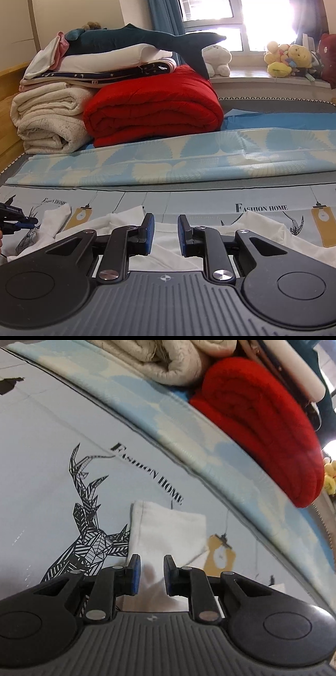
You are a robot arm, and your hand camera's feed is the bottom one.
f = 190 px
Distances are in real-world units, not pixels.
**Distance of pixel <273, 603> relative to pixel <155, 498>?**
18.9 centimeters

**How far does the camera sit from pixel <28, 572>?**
11.6 centimeters

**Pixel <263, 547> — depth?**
34.3 centimeters

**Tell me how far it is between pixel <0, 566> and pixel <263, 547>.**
40.0 centimeters

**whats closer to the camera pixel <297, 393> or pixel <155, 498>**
pixel <155, 498>

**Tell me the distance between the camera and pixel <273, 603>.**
6.2 centimeters

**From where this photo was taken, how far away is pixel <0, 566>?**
10.3 centimeters

